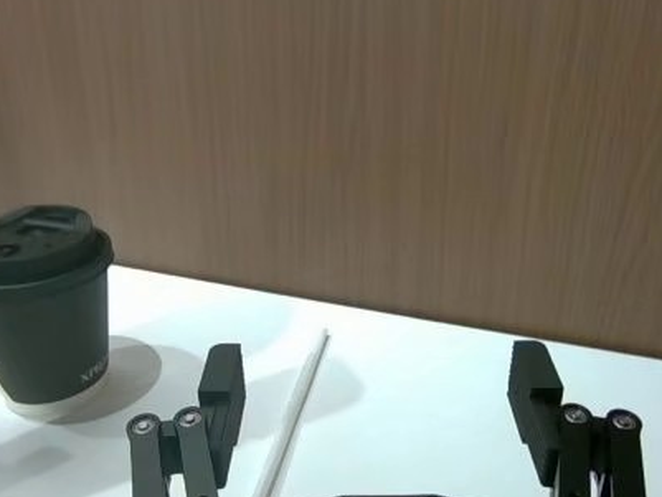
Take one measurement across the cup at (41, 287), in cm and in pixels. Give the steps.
Actual span ~ 12.0 cm
Endpoints: (6, 215), (94, 393)
Span in pixels = sqrt((94 - 6)**2 + (393 - 215)**2) = 199 px
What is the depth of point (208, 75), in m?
0.481
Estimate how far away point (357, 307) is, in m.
0.513
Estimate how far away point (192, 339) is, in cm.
46.4
